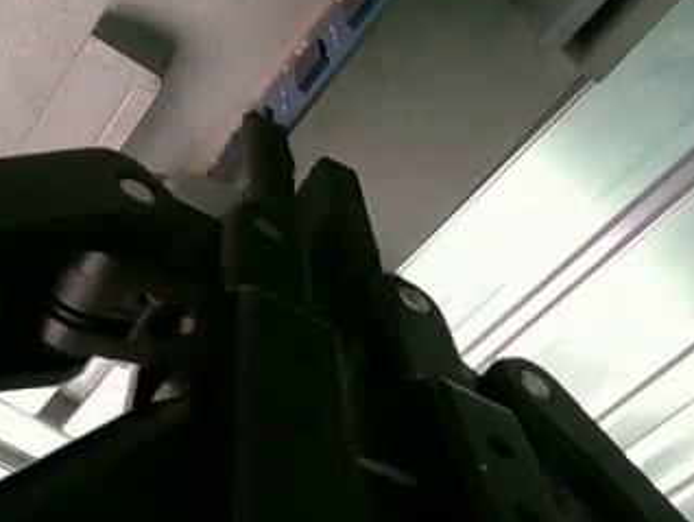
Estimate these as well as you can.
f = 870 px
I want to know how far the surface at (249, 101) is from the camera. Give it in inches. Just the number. 7.3
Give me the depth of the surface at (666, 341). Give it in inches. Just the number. 9.5
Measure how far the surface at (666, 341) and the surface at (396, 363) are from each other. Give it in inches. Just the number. 6.0
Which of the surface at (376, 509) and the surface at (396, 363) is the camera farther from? surface at (396, 363)
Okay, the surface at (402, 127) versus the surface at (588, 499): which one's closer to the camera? surface at (588, 499)
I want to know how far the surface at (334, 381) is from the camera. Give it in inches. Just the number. 3.6
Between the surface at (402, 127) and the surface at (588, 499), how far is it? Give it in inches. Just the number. 4.1
